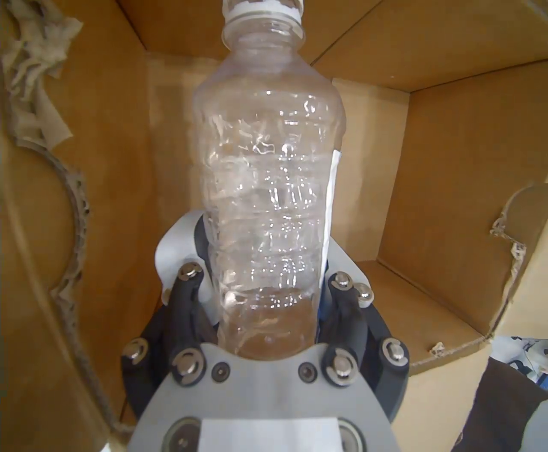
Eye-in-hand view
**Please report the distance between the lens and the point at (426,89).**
It's roughly 0.228 m from the lens.

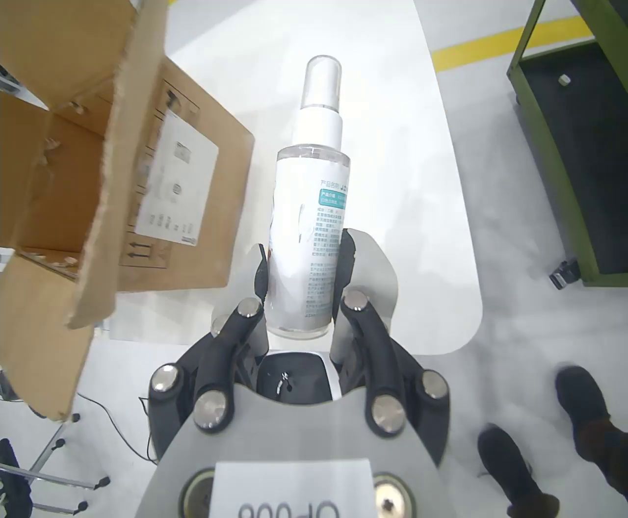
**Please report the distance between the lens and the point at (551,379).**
It's roughly 0.619 m from the lens.

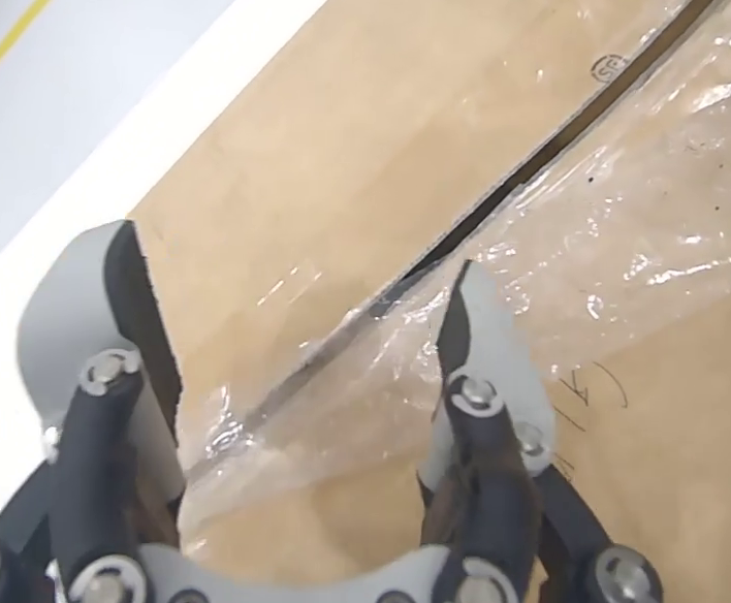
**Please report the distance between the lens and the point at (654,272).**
It's roughly 0.150 m from the lens.

